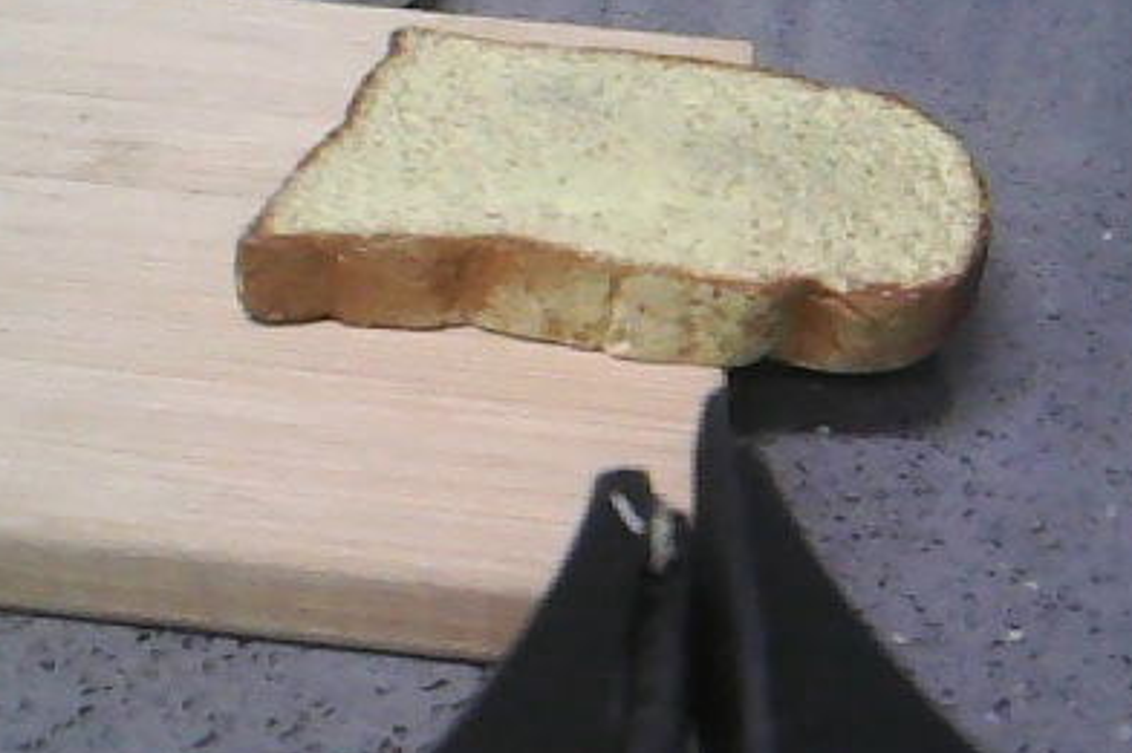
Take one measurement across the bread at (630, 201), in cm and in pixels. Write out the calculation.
True size ≈ 13.9 cm
Edges: (299, 167), (985, 238)
Apparent size = √((985 - 299)² + (238 - 167)²) = 690 px
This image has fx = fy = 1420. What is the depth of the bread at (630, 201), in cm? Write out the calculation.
Distance from the camera = focal length · true size / apparent size = 1420 · 13.9 / 690 = 28.6 cm
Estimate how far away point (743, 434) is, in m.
0.274
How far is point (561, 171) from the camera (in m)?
0.294
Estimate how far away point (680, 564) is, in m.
0.095
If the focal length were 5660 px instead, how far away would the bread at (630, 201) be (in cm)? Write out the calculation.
Distance from the camera = focal length · true size / apparent size = 5660 · 13.9 / 690 = 114.0 cm
